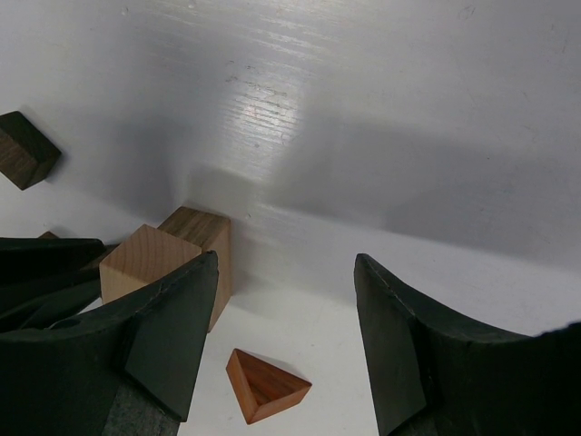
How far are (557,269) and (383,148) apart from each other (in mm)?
93

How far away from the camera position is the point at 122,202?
7.92 inches

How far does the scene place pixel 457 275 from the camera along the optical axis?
16.8 centimetres

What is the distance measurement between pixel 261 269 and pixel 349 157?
8.4cm

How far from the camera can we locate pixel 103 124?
6.96 inches

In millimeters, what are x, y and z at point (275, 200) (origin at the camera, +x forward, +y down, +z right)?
(173, -8, -11)

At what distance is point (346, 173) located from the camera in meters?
0.156

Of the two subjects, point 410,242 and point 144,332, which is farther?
point 410,242

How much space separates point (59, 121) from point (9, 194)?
0.265 ft

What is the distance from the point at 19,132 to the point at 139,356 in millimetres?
168

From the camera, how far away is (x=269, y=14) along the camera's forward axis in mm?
131

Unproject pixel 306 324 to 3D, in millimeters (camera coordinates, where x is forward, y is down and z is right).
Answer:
(214, 65, 5)

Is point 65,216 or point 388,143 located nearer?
point 388,143

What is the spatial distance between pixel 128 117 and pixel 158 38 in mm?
43

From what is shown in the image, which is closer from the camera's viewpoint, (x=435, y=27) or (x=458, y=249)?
(x=435, y=27)

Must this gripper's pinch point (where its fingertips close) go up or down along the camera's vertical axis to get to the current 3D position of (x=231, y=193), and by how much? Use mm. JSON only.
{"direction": "up", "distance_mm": 30}

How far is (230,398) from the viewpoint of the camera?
0.283 m

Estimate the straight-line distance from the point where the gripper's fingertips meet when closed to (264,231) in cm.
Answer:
3.9

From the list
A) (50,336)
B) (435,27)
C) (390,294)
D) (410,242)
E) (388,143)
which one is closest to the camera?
(50,336)

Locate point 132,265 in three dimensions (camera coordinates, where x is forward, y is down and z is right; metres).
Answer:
(0.143, 0.020, -0.067)

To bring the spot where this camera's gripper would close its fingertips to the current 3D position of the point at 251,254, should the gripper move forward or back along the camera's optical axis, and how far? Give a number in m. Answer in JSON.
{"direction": "forward", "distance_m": 0.047}

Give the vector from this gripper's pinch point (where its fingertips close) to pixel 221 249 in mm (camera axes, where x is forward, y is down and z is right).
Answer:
(34, -1, -34)

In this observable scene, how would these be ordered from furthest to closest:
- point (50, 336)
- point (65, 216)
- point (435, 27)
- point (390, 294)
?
point (65, 216) > point (435, 27) > point (390, 294) > point (50, 336)

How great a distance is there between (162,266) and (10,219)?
16.9 centimetres

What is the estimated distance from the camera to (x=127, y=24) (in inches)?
5.79

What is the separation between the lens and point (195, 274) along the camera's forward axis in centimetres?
11.8

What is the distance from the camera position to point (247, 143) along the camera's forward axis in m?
0.161
